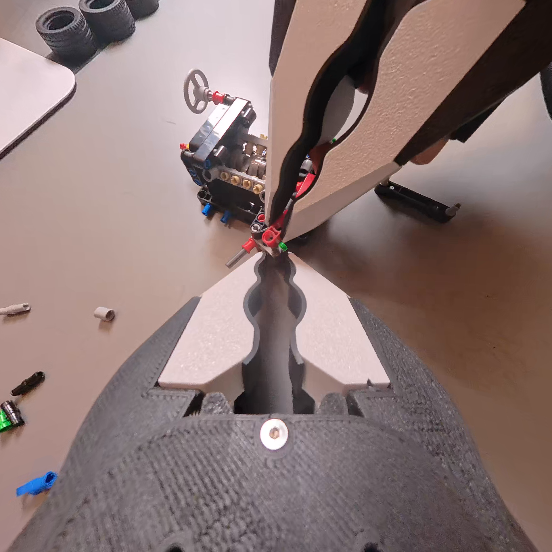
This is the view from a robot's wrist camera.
Work out how far the spot at pixel (276,123) is from the camera's viewpoint. Answer in mm. Just the number.

98

depth of the desk located at (89,209)
Answer in mm. Just the number.

178

Is the spot at pixel (471,369) farther from the camera than the spot at pixel (450,490), or is it the other way around?

spot at pixel (471,369)

I want to know how far the spot at pixel (308,38) is from the camera. Answer in mm. Just the number.

82

Please give distance of the spot at pixel (257,159) from the desk located at (89,209). Answer in mm. Just the number.

137

Is it the spot at pixel (257,159) or the spot at pixel (489,99) that's closer to the camera?

spot at pixel (489,99)

camera to the spot at pixel (236,24) distance pls
Answer in mm. Just the number.

243

